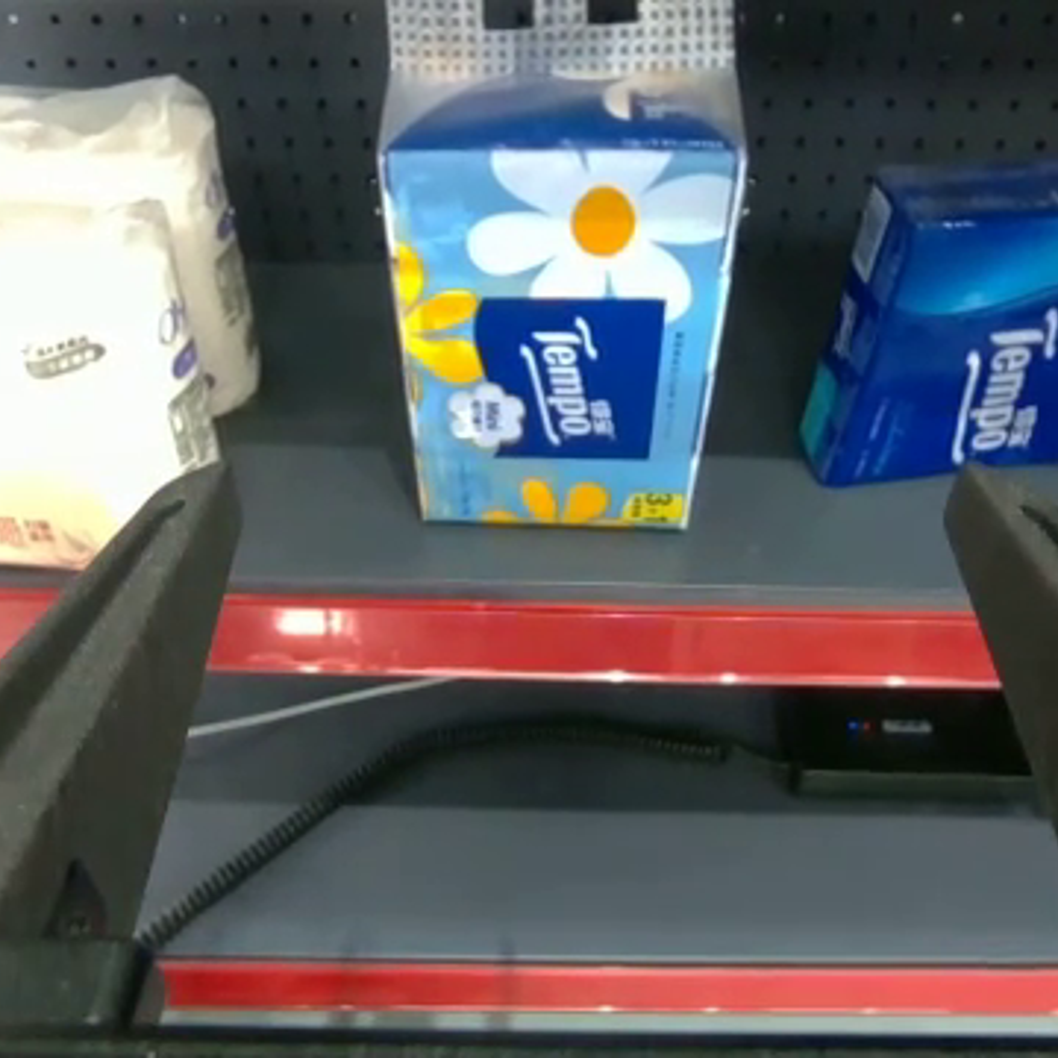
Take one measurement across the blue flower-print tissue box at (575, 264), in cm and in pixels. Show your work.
Real span ≈ 12.8 cm
Edges: (395, 264), (727, 264)
Span in pixels = 727 - 395 = 332 px
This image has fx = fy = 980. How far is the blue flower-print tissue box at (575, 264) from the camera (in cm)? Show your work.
Distance from the camera = focal length * real span / span in pixels = 980 * 12.8 / 332 = 37.8 cm
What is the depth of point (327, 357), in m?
0.581
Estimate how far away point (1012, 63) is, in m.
0.552
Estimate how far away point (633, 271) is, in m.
0.377
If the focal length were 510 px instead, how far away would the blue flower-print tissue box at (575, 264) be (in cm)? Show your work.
Distance from the camera = focal length * real span / span in pixels = 510 * 12.8 / 332 = 19.7 cm
